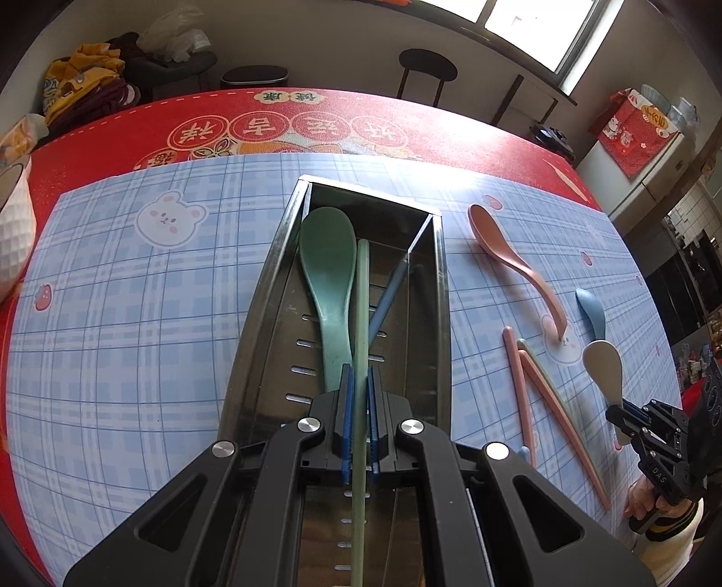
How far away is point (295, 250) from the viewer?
17.4cm

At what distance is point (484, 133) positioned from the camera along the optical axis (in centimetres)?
40.4

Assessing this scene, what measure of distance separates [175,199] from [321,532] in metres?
0.252

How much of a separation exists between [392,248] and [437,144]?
22.3 cm

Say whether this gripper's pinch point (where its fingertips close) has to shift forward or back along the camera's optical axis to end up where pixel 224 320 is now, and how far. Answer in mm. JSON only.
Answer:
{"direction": "forward", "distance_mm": 19}

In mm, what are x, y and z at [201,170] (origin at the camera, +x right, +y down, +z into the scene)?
(-142, -117, 202)

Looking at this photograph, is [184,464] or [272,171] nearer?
[184,464]

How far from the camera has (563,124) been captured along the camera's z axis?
3.672 ft

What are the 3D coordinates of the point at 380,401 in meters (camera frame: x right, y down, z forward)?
(0.008, 0.036, 0.095)

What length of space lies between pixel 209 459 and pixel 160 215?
0.639 feet

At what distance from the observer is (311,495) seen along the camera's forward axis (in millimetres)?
116

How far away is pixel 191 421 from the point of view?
118 millimetres

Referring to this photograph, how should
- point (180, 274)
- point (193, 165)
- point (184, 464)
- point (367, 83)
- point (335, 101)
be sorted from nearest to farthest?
point (184, 464) → point (180, 274) → point (193, 165) → point (335, 101) → point (367, 83)

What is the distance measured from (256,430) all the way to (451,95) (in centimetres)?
142.7

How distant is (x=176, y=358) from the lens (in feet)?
0.431

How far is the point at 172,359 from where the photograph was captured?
13.0cm

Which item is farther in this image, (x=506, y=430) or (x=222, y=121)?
(x=222, y=121)

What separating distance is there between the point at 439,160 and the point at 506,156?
0.617ft

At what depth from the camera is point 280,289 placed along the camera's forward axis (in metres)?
0.150

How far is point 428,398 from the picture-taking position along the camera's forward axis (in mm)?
127

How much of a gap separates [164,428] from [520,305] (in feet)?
0.896

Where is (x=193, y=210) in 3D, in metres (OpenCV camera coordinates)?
(-0.128, -0.070, 0.180)

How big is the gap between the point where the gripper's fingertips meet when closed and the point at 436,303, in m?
0.055

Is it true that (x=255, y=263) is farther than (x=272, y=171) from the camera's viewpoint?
No

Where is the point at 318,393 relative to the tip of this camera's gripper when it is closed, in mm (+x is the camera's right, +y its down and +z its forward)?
(-21, 15, 13)

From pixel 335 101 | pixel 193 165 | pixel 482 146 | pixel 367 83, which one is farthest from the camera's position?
pixel 367 83

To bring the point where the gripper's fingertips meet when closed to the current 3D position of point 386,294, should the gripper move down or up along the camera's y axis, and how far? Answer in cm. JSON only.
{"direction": "up", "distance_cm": 3.9}
